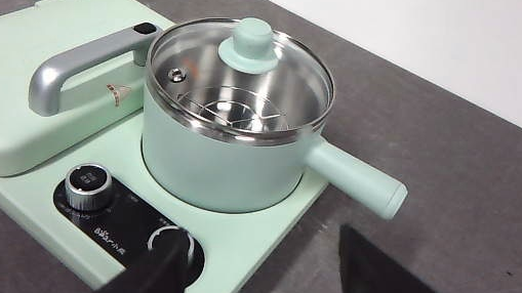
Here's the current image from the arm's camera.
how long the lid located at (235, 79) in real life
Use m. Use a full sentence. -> The longest side of the lid located at (235, 79) is approximately 0.156 meters.
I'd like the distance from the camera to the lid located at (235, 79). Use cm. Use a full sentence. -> Along the camera's viewing axis, the lid located at (235, 79) is 40.4 centimeters out.
